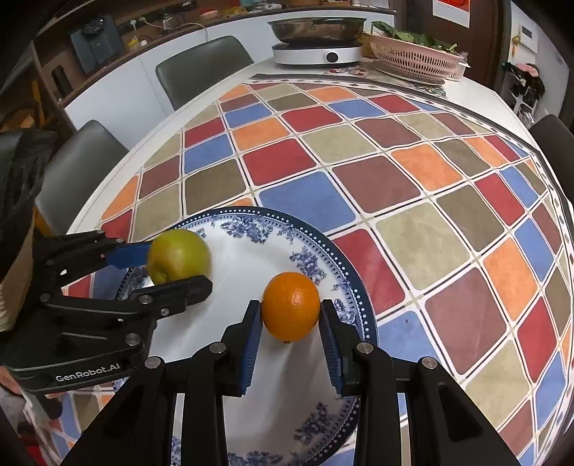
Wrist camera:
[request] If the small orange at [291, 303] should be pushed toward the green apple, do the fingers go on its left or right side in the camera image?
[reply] right
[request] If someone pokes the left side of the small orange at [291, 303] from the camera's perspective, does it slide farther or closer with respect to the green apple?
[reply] farther
